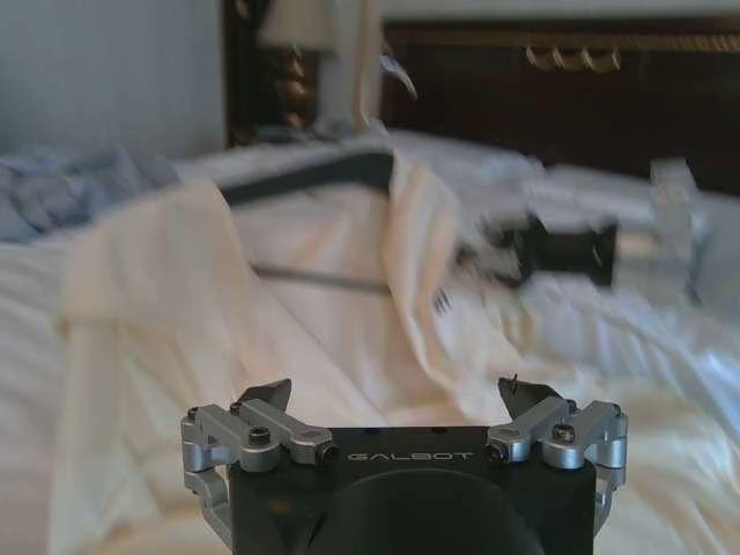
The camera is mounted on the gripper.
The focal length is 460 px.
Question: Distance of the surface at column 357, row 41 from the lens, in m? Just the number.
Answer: 2.39

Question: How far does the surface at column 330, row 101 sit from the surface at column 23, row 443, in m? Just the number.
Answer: 2.53

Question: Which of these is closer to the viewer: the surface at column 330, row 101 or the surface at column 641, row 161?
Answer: surface at column 641, row 161

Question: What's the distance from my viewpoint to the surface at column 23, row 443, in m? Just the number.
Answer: 0.41

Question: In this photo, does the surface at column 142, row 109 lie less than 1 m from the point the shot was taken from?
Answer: no

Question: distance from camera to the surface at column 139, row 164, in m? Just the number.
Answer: 1.10

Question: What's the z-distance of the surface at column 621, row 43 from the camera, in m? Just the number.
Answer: 1.53

